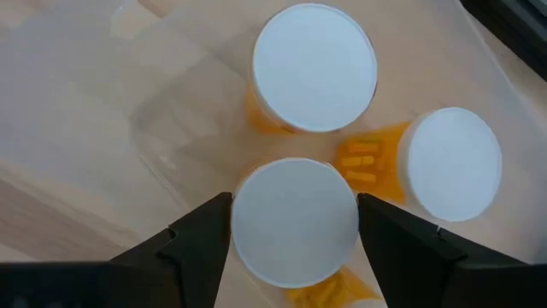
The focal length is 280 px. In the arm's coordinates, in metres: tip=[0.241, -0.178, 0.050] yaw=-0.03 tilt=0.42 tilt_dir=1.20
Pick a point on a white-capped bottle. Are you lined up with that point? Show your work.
White-capped bottle: at (296, 222)
Going straight down, the gripper lands at: (299, 203)
Offset right in the picture ≈ -0.004 m
Offset up in the picture ≈ -0.005 m
Picture right, in the arm's axes = (cos(yaw), sin(yaw)) = (cos(-0.03), sin(-0.03)) = (1.000, -0.030)
Picture up, in the arm's axes = (-sin(yaw), cos(yaw)) = (0.030, 1.000)
Move = offset right × picture right + offset up × picture up = -0.004 × (1.000, -0.030) + (-0.005) × (0.030, 1.000) = (-0.004, -0.005) m
New position = tip + move = (0.241, -0.178) + (-0.004, -0.005) = (0.237, -0.183) m
Length of the move = √((-0.004)² + (-0.005)²) = 0.006 m
Lined up (within 0.02 m)? 0.006 < 0.02, so yes
